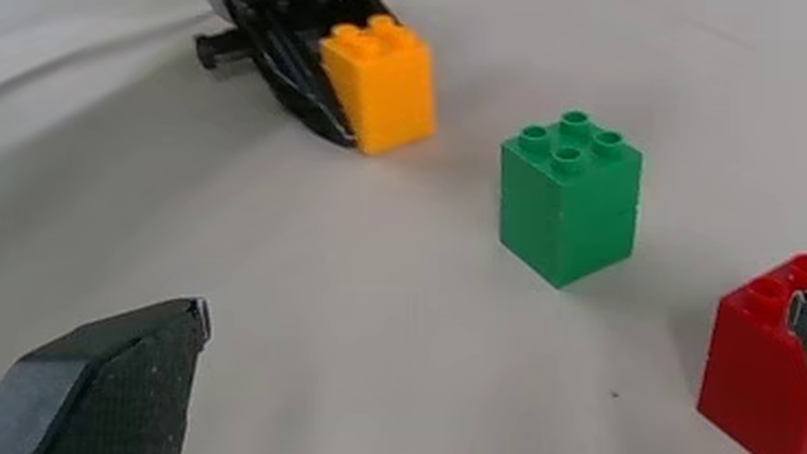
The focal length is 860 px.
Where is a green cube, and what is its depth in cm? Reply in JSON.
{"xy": [568, 193], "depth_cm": 25.2}
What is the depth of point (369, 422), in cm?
22.9
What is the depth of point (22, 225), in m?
0.310
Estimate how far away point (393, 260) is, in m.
0.286
